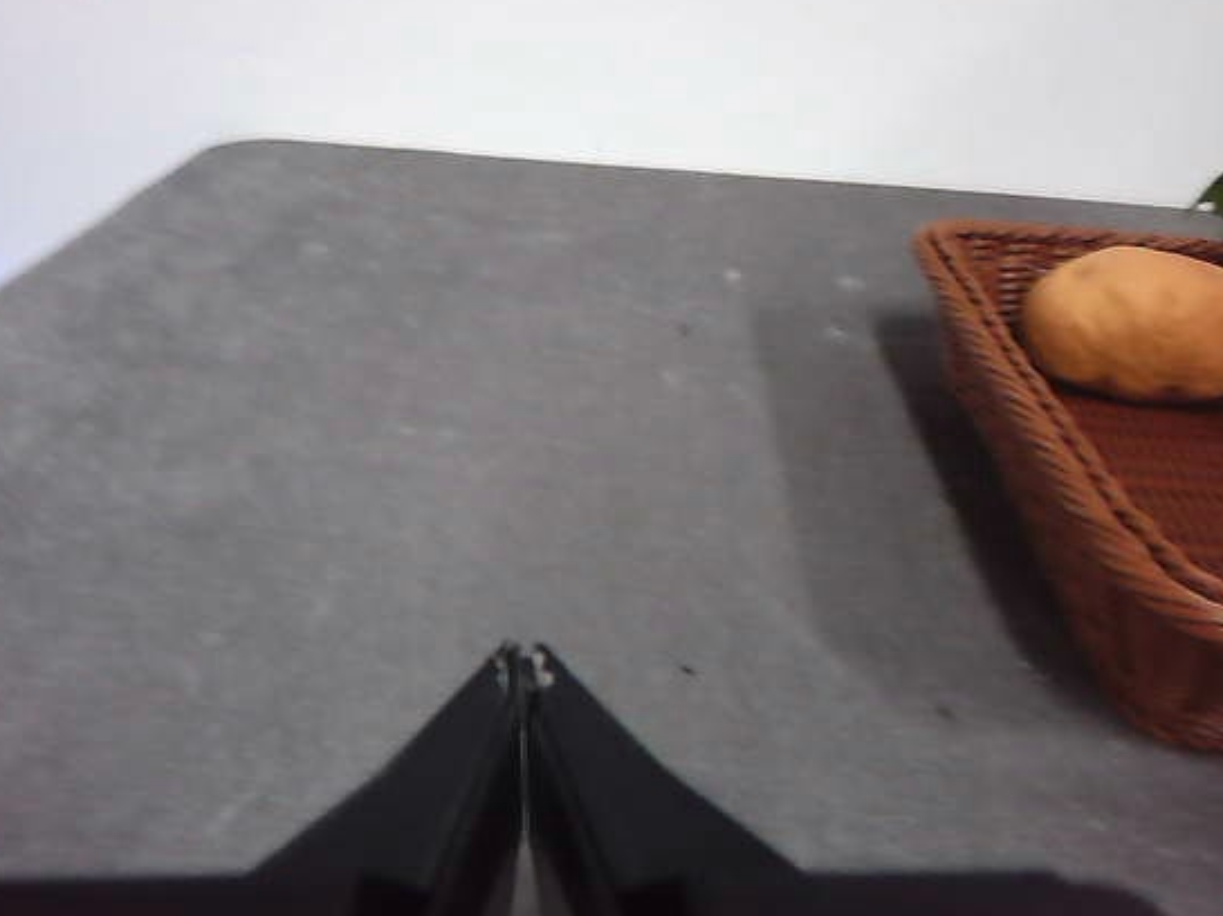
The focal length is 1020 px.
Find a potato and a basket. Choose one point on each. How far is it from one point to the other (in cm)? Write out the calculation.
Potato: at (1123, 319), depth ≈ 40.3 cm
Basket: at (1159, 589), depth ≈ 24.2 cm
Difference in the image plane ≈ 12.2 cm
Depth difference = 40.3 − 24.2 = 16.1 cm
Distance = √(difference in the image plane² + depth difference²) = √(12.2² + 16.1²) = 20.2 cm
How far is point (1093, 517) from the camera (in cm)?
26.6
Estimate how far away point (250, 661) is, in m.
0.29
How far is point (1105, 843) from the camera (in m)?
0.26
